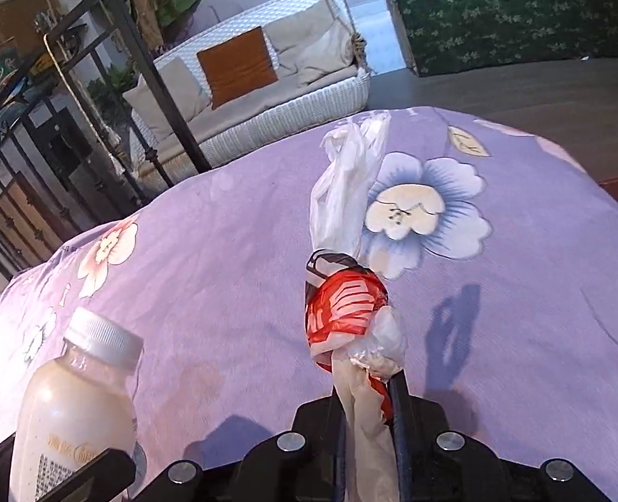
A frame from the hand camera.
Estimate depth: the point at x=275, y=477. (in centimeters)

6.2

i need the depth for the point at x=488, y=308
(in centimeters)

20.1

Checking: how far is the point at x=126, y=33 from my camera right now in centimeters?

65.9

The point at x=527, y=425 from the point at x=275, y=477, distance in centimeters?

14.0

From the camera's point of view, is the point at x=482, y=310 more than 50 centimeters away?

no

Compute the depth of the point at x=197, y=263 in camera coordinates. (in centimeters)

36.7

